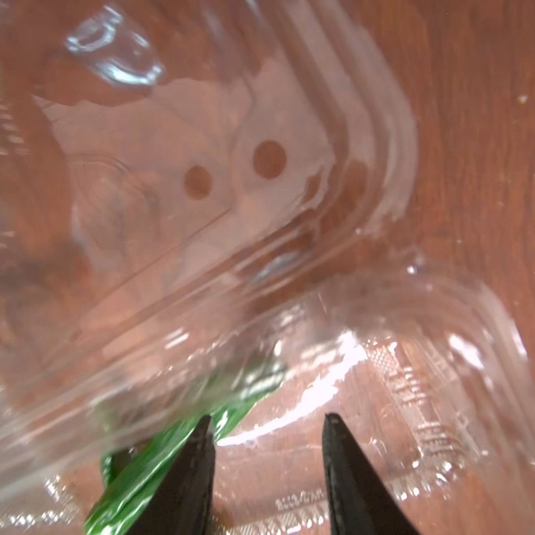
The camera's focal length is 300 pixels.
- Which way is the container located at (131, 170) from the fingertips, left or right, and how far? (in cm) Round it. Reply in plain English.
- The TCP must translate sideways to align with the container, by 5 cm to the left.
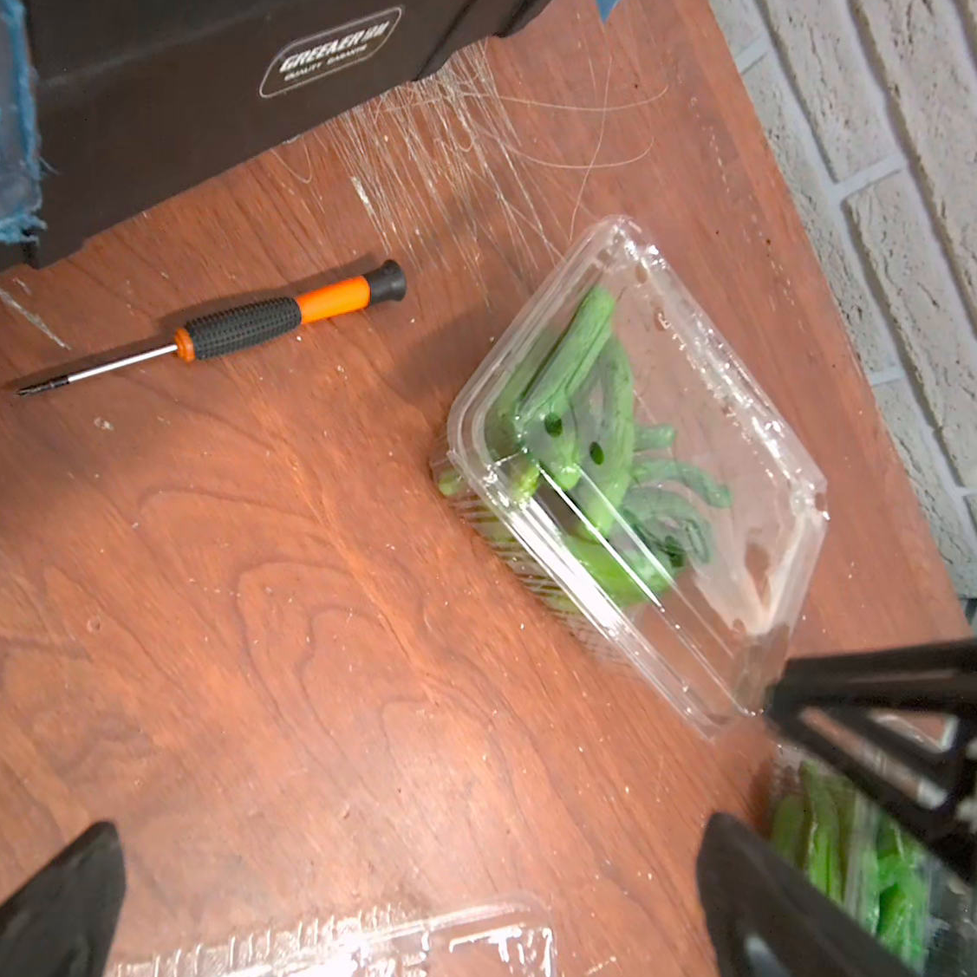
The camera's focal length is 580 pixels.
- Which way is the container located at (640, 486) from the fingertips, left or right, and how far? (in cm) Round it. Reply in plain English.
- The TCP must translate sideways to align with the container located at (640, 486), by 10 cm to the right.
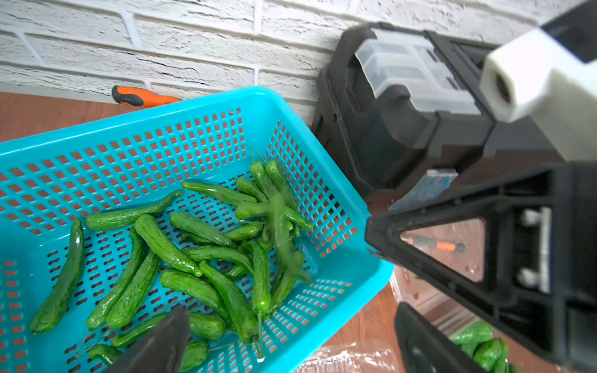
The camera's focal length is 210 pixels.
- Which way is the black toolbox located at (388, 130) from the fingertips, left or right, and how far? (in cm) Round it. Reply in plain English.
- The TCP must translate sideways to align with the black toolbox, by 9 cm to the right.
